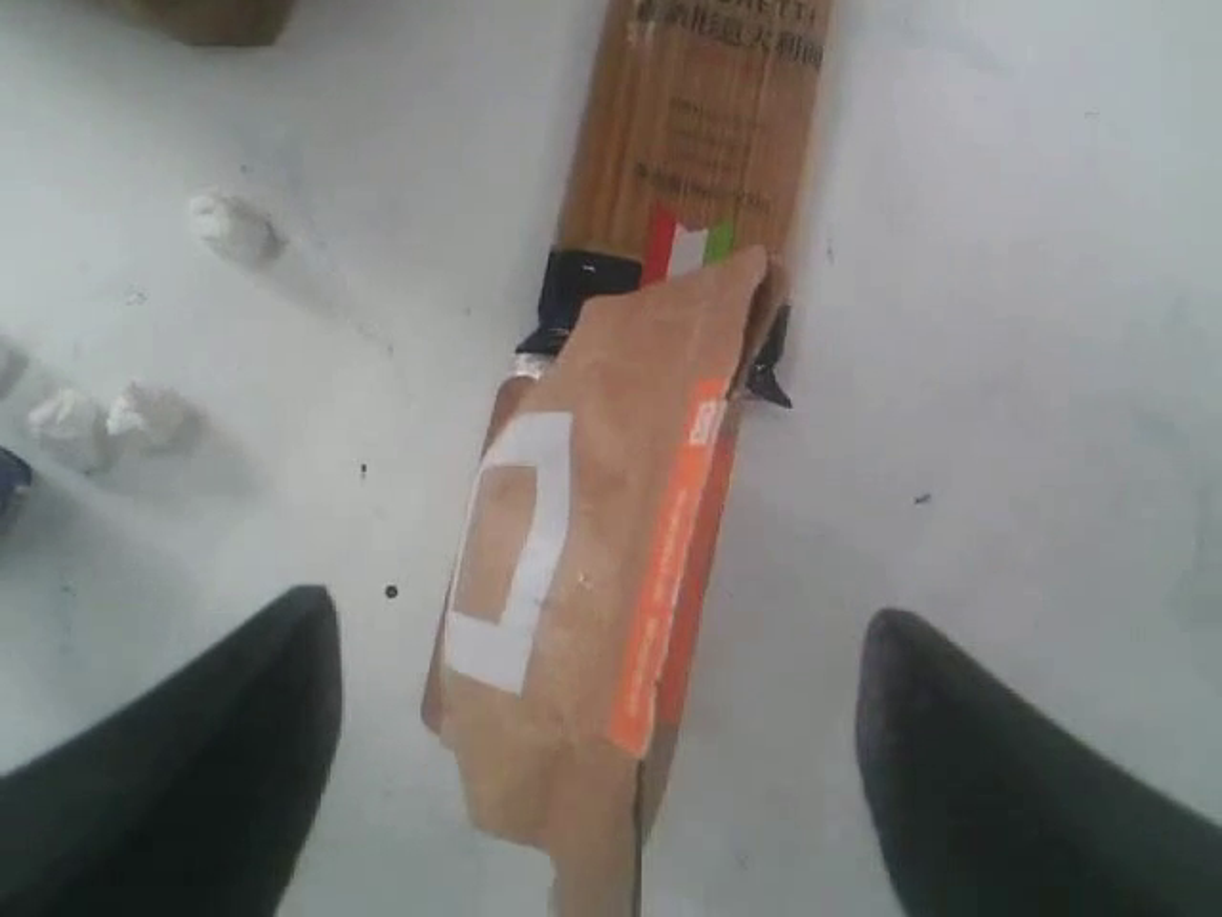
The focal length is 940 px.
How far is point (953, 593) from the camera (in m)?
0.36
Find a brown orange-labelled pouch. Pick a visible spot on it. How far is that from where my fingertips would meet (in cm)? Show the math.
Where the fingertips would meet: at (605, 668), depth ~ 12.0 cm
Brown orange-labelled pouch: at (569, 621), depth ~ 19.0 cm
Forward = object depth - fingertip depth = 19.0 - 12.0 = 7.0 cm
Right of the fingertips ~ -0.7 cm
Down from the fingertips ~ 0.9 cm
Straight-line distance = sqrt(forward**2 + right**2 + down**2) = sqrt(7.0**2 + (-0.7)**2 + 0.9**2) = 7.1 cm
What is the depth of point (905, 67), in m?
0.39
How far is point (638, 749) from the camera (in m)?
0.15
